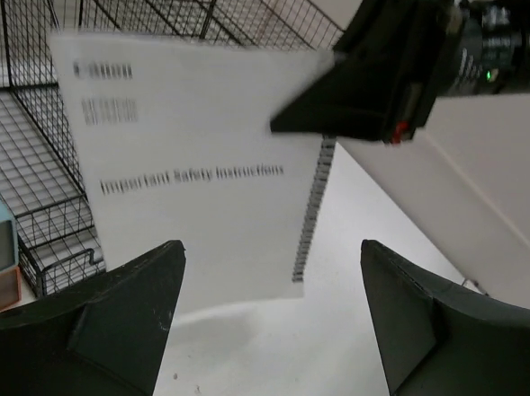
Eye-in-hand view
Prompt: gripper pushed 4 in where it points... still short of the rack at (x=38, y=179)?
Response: Yep.

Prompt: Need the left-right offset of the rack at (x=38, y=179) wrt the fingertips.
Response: Left: 11.2 in.

